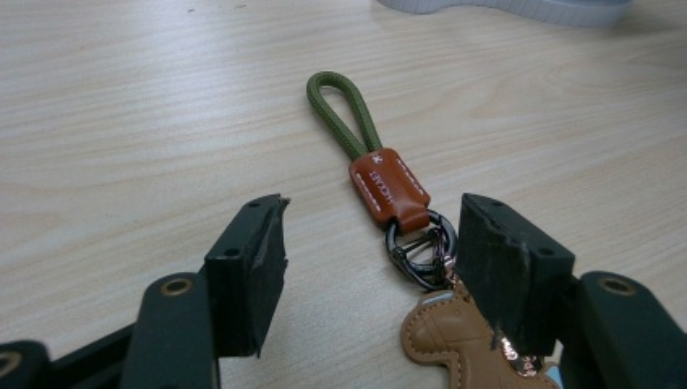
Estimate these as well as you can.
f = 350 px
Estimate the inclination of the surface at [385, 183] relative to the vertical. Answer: 76 deg.
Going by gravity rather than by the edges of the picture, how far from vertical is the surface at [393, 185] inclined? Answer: 82 deg.
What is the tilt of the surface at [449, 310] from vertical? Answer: 82 deg.
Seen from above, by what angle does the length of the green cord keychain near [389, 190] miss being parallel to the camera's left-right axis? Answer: 68 deg.
